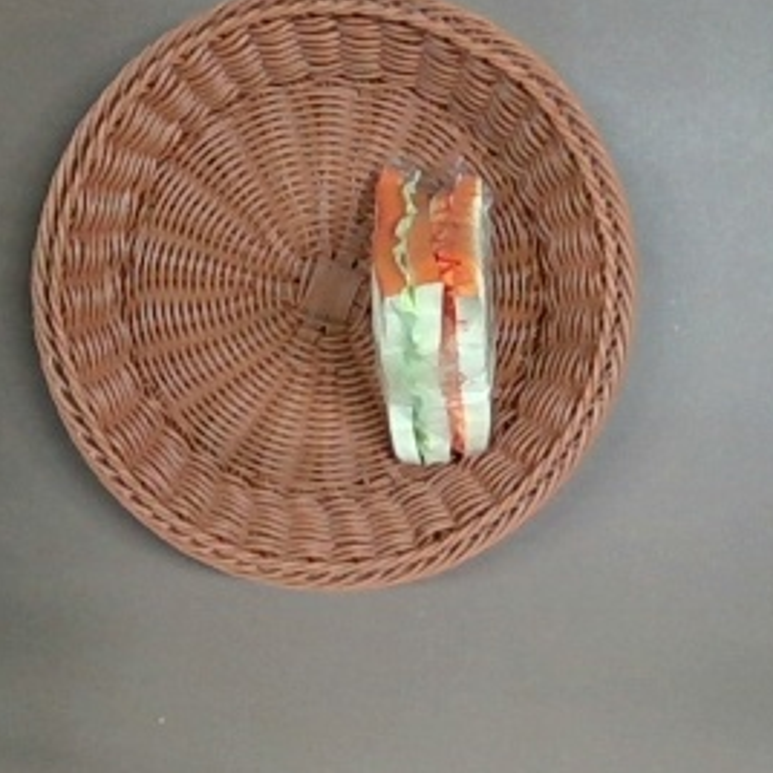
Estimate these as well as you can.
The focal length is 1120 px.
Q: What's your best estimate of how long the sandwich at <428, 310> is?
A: ~14.5 centimetres
